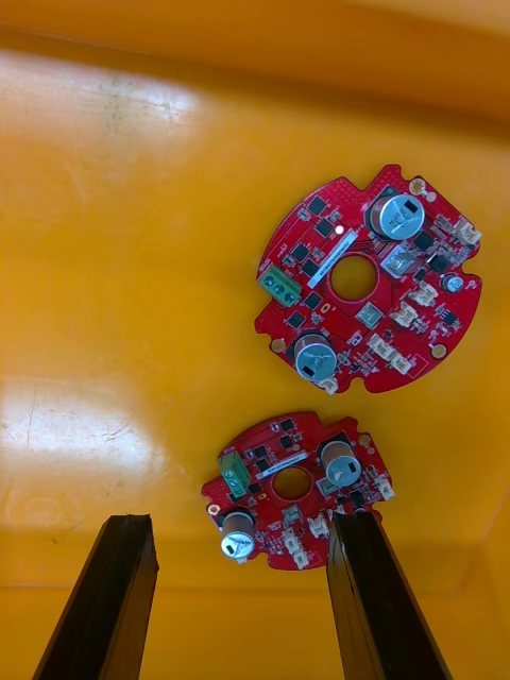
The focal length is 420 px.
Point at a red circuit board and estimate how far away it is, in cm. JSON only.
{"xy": [270, 515], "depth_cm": 21.4}
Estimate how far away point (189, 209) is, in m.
0.16
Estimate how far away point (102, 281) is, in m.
0.17
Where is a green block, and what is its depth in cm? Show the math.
Pixel: (275, 282)
Opposite edges: (264, 273), (298, 300)
Size in pixels = √((298 − 264)² + (300 − 273)²) = 43 px
True size ≈ 1.7 cm
Depth = focal length × true size / size in pixels = 420 × 1.7 / 43 = 16.6 cm
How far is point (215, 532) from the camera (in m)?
0.23
